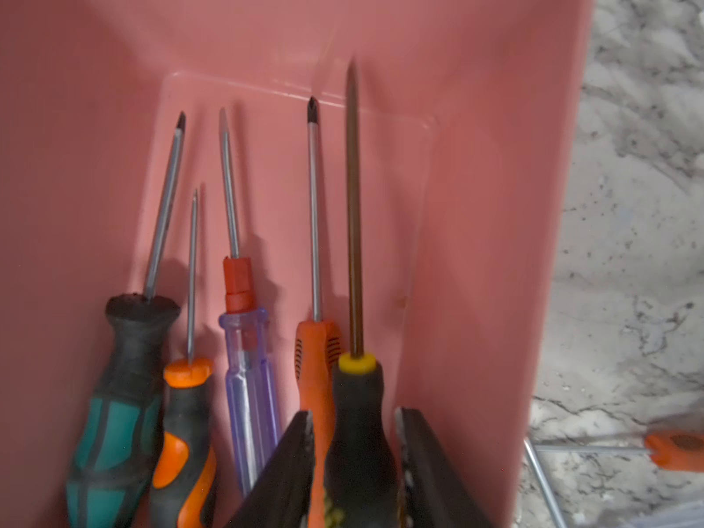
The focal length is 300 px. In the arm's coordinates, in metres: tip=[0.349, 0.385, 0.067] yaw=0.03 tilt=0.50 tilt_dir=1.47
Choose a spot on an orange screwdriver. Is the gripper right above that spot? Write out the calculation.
Orange screwdriver: at (317, 334)
Going straight down, the gripper lands at: (343, 378)
Gap right in the image ~ -0.011 m
Gap up in the image ~ 0.023 m
Image right, in the arm's axes = (cos(yaw), sin(yaw)) = (cos(0.03), sin(0.03)) = (1.000, 0.030)
Image up, in the arm's axes = (-sin(yaw), cos(yaw)) = (-0.030, 1.000)
Move = gap right * image right + gap up * image up = -0.011 * (1.000, 0.030) + 0.023 * (-0.030, 1.000) = (-0.012, 0.023) m
Goal = tip + move = (0.349, 0.385) + (-0.012, 0.023) = (0.337, 0.408) m
Length of the move = sqrt((-0.012)**2 + 0.023**2) = 0.026 m
Lined up (within 0.02 m)? 0.026 >= 0.02, so no
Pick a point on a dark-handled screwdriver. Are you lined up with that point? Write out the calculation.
Dark-handled screwdriver: at (117, 452)
Going straight down, the gripper lands at: (343, 378)
Gap right in the image ~ -0.089 m
Gap up in the image ~ -0.018 m
Image right, in the arm's axes = (cos(yaw), sin(yaw)) = (cos(0.03), sin(0.03)) = (1.000, 0.030)
Image up, in the arm's axes = (-sin(yaw), cos(yaw)) = (-0.030, 1.000)
Move = gap right * image right + gap up * image up = -0.089 * (1.000, 0.030) + (-0.018) * (-0.030, 1.000) = (-0.088, -0.021) m
Goal = tip + move = (0.349, 0.385) + (-0.088, -0.021) = (0.261, 0.364) m
Length of the move = sqrt((-0.088)**2 + (-0.021)**2) = 0.090 m
Lined up (within 0.02 m)? 0.090 >= 0.02, so no
